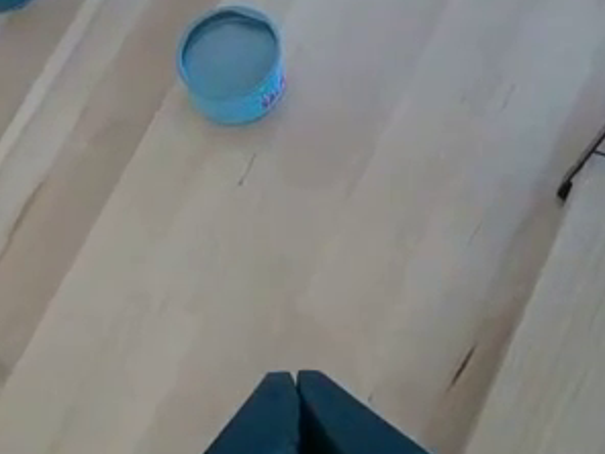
1. For this image, determine the depth of the blue-and-red labelled can at pixel <227, 58>. Answer in millimetres.
Along the camera's viewing axis, the blue-and-red labelled can at pixel <227, 58> is 409 mm out.
2. The blue-and-red labelled can at pixel <227, 58> width in millimetres?
The real width of the blue-and-red labelled can at pixel <227, 58> is roughly 62 mm.
